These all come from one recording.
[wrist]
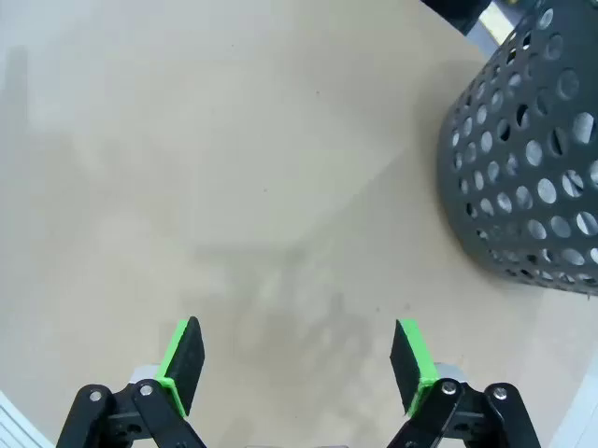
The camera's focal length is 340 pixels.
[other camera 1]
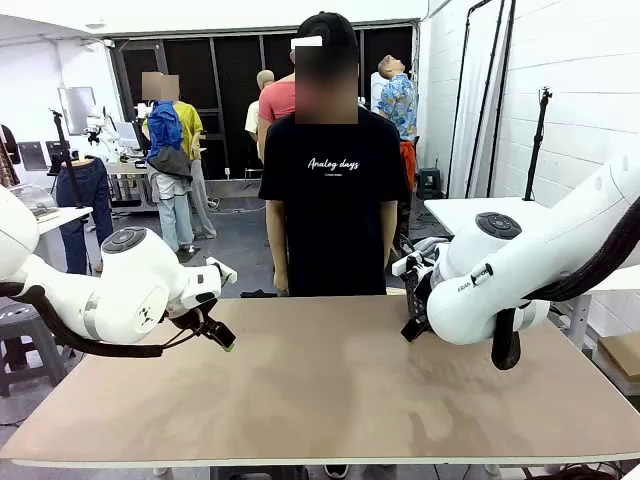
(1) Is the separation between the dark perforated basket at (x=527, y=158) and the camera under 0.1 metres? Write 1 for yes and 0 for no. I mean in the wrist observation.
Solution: 0
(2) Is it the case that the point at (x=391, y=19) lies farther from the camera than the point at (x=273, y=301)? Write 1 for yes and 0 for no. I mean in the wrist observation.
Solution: 1
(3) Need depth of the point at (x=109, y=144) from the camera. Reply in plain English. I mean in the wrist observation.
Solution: Approximately 0.231 metres.
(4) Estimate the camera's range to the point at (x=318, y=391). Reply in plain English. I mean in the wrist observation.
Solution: Close to 0.238 metres.
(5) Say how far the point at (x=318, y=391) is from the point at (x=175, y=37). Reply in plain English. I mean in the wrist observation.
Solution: Roughly 0.318 metres in a straight line.
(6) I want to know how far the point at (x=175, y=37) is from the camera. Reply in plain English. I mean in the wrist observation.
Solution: Roughly 0.252 metres.
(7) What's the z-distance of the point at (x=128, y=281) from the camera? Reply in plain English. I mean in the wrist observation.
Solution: 0.223 metres.
